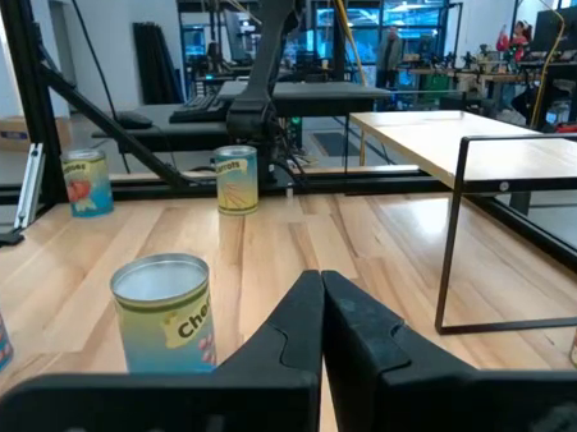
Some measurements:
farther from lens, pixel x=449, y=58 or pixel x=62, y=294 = pixel x=449, y=58
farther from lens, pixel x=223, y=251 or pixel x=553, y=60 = pixel x=553, y=60
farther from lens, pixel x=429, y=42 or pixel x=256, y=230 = pixel x=429, y=42
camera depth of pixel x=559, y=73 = 3.8 metres
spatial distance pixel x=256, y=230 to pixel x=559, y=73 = 4.3 metres
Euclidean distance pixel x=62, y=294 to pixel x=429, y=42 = 4.7 metres
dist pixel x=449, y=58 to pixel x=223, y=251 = 4.5 metres
